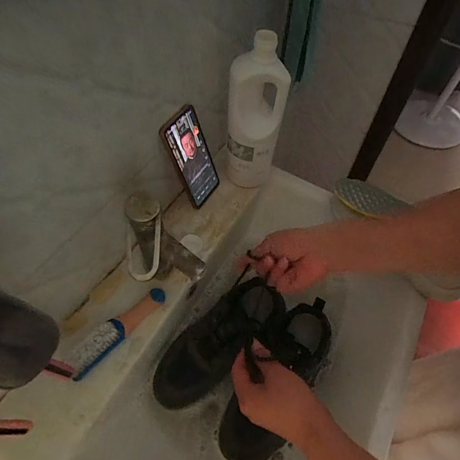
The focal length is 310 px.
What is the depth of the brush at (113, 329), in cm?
44.1
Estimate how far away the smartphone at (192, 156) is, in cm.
51.7
